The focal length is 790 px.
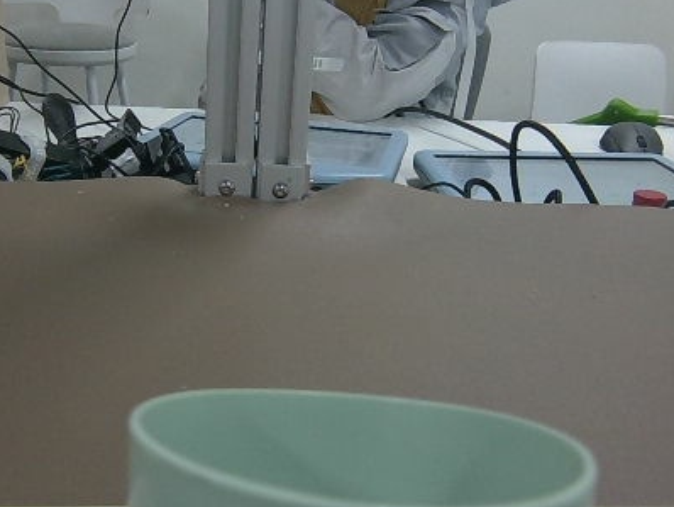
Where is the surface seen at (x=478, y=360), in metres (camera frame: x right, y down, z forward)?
(0.058, 0.044, 0.335)

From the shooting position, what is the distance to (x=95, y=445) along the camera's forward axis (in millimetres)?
258

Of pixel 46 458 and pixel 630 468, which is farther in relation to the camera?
pixel 630 468

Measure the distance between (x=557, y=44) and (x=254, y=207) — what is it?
1.636 meters

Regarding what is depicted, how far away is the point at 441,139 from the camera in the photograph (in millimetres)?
1073

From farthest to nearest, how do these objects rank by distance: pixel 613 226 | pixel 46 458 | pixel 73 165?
pixel 73 165, pixel 613 226, pixel 46 458

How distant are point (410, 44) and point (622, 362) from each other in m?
0.878

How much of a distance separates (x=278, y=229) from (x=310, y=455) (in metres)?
0.276

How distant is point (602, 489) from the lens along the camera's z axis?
0.265 meters

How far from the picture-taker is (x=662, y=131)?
1249 millimetres

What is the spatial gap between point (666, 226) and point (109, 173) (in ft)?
1.618

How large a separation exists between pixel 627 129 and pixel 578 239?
2.247 feet

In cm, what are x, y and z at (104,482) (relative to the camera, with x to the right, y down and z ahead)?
(-7.3, 7.1, 24.3)

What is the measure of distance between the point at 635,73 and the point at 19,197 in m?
1.777

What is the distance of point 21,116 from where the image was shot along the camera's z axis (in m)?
1.048

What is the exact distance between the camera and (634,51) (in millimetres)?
1957

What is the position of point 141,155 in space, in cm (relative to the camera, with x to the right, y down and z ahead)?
(-19.0, -9.5, 74.9)

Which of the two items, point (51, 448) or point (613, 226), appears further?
point (613, 226)

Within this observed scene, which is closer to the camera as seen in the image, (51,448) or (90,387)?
(51,448)

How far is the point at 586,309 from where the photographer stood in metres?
0.390

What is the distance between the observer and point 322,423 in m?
0.181

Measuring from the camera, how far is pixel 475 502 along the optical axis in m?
0.187

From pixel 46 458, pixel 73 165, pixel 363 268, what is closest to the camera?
pixel 46 458
